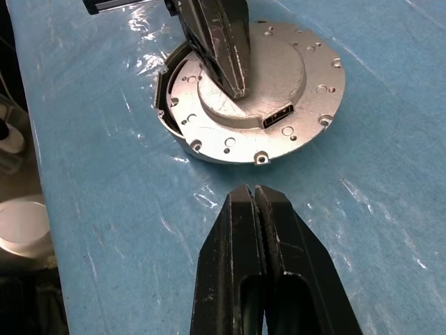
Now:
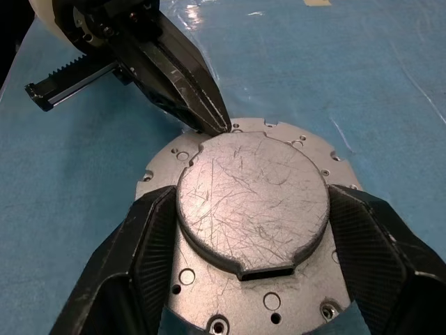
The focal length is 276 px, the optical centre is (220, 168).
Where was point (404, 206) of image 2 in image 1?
[351, 45]
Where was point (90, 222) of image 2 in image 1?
[143, 144]
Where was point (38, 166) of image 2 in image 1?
[89, 129]
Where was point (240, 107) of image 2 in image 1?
hidden
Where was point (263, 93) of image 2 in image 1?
hidden
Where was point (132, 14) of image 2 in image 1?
out of view
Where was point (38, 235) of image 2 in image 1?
[113, 165]
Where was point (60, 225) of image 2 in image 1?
[124, 153]
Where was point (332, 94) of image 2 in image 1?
out of view
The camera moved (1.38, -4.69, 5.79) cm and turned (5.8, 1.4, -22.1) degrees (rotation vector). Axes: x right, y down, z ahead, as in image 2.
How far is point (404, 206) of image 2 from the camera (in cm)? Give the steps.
In image 1: (351, 45)
Lens distortion: small
With the camera's turn undone = (351, 45) rotated by (-5.8, -1.4, 22.1) degrees = (369, 131)
Shift in y = 131 − 206 = -75 px
Pixels from centre = 131 − 168 = -37 px
Depth = (focal length × move down − pixels from centre × move ahead) ÷ shift = (276 × (-4.69) − (-37) × 5.79) ÷ (-75) = (-1294.44 − (-214.23)) ÷ (-75) = -1080.21 ÷ (-75) = 14.4 cm
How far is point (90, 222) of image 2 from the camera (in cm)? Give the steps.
In image 1: (143, 144)
Lens distortion: small
With the camera's turn undone = (143, 144) rotated by (-5.8, -1.4, 22.1) degrees = (146, 143)
Shift in y = 143 − 222 = -79 px
Pixels from centre = 143 − 168 = -25 px
Depth = (focal length × move down − pixels from centre × move ahead) ÷ shift = (276 × (-4.69) − (-25) × 5.79) ÷ (-79) = (-1294.44 − (-144.75)) ÷ (-79) = -1149.69 ÷ (-79) = 14.6 cm
